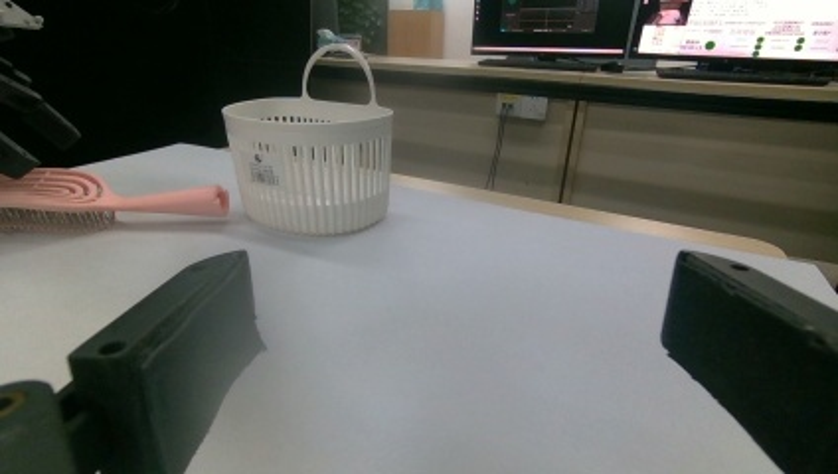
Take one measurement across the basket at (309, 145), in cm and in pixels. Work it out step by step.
Real size ~ 14.1 cm
Edges: (233, 162), (389, 127)
Size in pixels = sqrt((389 - 233)**2 + (162 - 127)**2) = 160 px
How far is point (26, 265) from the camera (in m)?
0.327
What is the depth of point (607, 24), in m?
1.576
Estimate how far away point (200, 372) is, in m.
0.067
